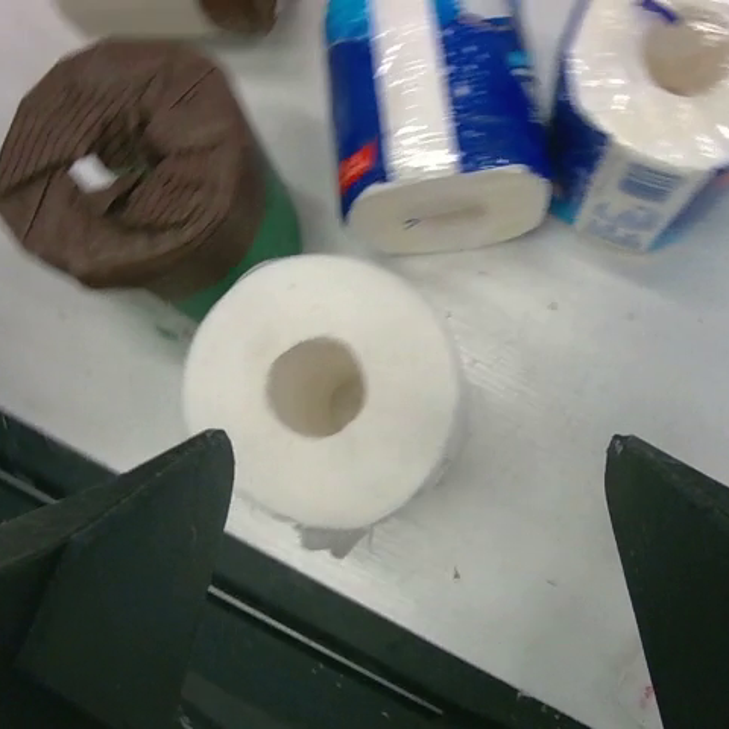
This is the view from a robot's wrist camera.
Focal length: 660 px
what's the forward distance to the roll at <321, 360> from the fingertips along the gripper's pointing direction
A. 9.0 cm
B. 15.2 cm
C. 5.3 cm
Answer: A
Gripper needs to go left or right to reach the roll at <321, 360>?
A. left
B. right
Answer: A
